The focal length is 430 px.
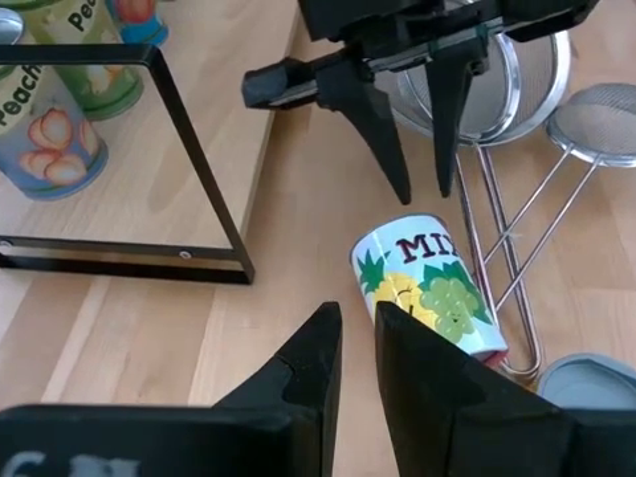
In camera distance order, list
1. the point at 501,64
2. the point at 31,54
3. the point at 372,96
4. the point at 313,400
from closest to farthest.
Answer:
the point at 313,400
the point at 31,54
the point at 372,96
the point at 501,64

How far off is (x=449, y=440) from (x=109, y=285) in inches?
11.85

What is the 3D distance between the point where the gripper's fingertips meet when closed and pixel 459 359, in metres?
0.04

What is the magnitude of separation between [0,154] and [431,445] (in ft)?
0.99

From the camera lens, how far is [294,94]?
0.865 ft

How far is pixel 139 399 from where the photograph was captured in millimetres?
261

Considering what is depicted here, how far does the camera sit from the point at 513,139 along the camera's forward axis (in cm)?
32.9

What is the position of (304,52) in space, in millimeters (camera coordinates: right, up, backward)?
(-15, 193, -446)

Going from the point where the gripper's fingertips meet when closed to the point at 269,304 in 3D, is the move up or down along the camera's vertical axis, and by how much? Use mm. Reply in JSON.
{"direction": "down", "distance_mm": 24}

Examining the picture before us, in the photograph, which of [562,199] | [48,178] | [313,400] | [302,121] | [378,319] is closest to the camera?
[313,400]

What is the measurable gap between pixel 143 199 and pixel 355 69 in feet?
0.54

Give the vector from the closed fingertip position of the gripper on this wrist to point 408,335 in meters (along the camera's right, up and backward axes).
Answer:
(0.008, 0.001, 0.026)

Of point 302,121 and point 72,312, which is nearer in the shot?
point 72,312

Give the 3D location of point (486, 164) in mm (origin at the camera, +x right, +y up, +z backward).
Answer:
(126, 55, -321)

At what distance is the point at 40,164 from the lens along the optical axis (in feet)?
0.91

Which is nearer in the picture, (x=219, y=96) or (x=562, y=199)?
(x=562, y=199)

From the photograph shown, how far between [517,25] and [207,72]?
0.24 m

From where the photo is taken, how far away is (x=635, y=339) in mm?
261

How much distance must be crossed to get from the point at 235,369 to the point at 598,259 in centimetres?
25.6

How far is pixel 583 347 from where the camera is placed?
261 millimetres

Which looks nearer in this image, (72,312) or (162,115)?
(72,312)

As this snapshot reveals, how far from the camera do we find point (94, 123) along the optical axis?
0.34m

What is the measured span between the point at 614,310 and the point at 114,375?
1.057 feet

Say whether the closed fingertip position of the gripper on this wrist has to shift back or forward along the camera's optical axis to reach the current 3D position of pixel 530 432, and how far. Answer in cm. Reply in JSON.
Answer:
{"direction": "back", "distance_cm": 6.8}

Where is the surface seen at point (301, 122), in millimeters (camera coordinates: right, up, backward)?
(-15, 105, -391)

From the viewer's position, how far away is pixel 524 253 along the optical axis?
0.984 feet

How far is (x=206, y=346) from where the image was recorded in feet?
0.91
